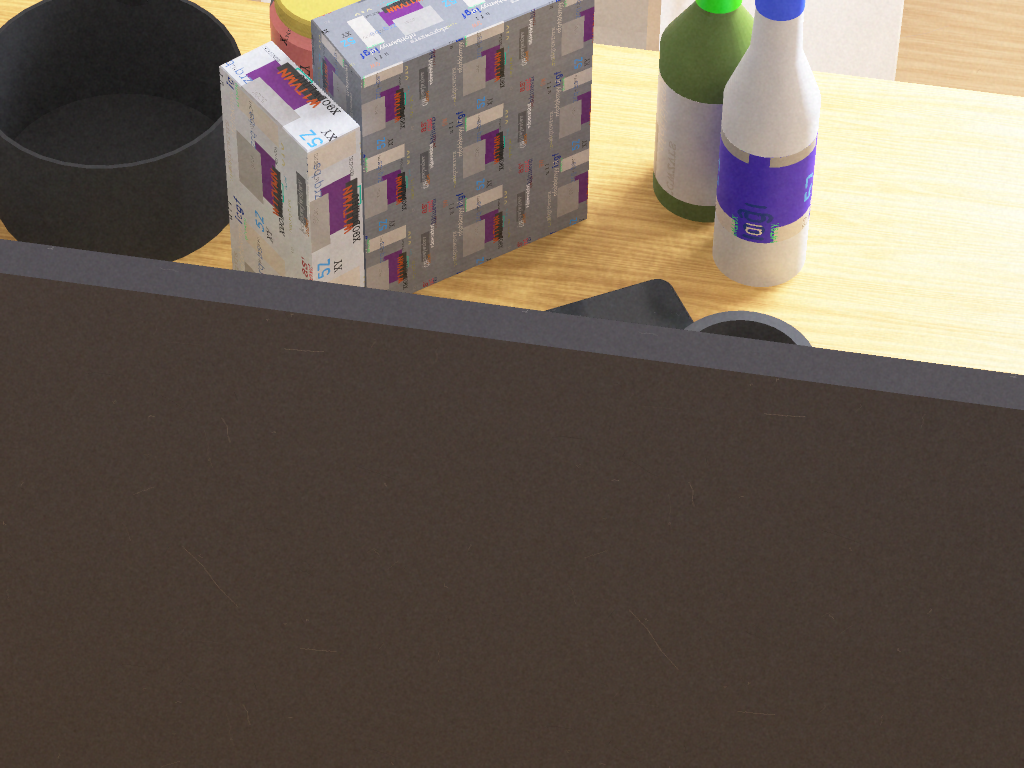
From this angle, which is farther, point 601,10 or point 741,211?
point 601,10

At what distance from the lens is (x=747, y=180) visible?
7.519 feet

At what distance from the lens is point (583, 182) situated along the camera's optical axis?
2.369 m

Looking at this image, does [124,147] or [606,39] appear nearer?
[124,147]

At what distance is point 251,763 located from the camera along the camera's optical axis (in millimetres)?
1834

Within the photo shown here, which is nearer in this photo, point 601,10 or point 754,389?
point 754,389

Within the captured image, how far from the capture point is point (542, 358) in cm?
157.9

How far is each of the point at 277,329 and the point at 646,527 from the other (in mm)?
191

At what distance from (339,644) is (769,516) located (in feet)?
0.783

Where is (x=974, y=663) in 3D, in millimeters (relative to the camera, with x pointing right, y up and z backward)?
(210, -127, -1679)

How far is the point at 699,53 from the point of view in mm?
2302

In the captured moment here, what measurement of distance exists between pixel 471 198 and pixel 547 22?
13.5 centimetres

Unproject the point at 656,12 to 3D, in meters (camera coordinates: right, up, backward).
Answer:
(0.122, 0.313, -3.121)

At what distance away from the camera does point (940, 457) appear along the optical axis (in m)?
1.581

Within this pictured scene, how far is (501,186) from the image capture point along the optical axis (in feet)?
7.635

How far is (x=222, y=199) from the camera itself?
2368 millimetres

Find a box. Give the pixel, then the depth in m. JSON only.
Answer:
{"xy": [290, 172], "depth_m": 2.213}

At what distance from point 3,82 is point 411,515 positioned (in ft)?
2.689
